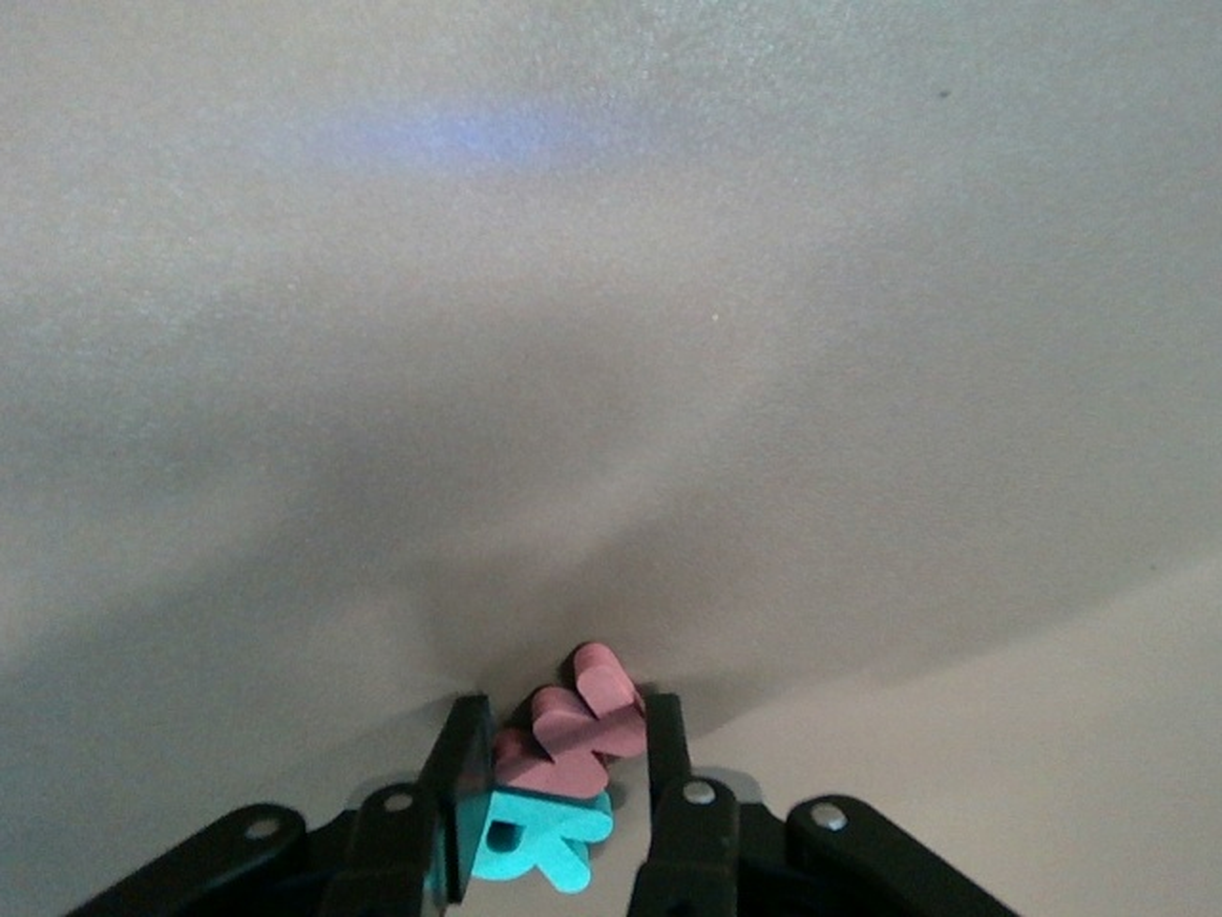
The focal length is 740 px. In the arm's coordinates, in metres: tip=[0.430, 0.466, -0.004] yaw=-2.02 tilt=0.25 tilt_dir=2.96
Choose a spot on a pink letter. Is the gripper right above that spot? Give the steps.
Pink letter: pixel (587, 736)
Where the gripper would land: (566, 730)
Error right in the picture ≈ 0.005 m
Error up in the picture ≈ 0.009 m
Picture right, in the arm's axes = (cos(yaw), sin(yaw)) = (cos(-2.02), sin(-2.02)) = (-0.434, -0.901)
Picture up, in the arm's axes = (-sin(yaw), cos(yaw)) = (0.901, -0.434)
Move = error right × picture right + error up × picture up = 0.005 × (-0.434, -0.901) + 0.009 × (0.901, -0.434) = (0.006, -0.008) m
Goal = tip + move = (0.430, 0.466) + (0.006, -0.008) = (0.436, 0.458) m
Length of the move = √(0.006² + (-0.008)²) = 0.010 m
Lined up (within 0.02 m)? 0.010 < 0.02, so yes
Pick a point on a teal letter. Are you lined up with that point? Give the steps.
Teal letter: pixel (543, 839)
Where the gripper would land: (566, 730)
Error right in the picture ≈ -0.006 m
Error up in the picture ≈ -0.018 m
Picture right, in the arm's axes = (cos(yaw), sin(yaw)) = (cos(-2.02), sin(-2.02)) = (-0.434, -0.901)
Picture up, in the arm's axes = (-sin(yaw), cos(yaw)) = (0.901, -0.434)
Move = error right × picture right + error up × picture up = -0.006 × (-0.434, -0.901) + (-0.018) × (0.901, -0.434) = (-0.014, 0.013) m
Goal = tip + move = (0.430, 0.466) + (-0.014, 0.013) = (0.416, 0.479) m
Length of the move = √((-0.014)² + 0.013²) = 0.019 m
Lined up (within 0.02 m)? 0.019 < 0.02, so yes
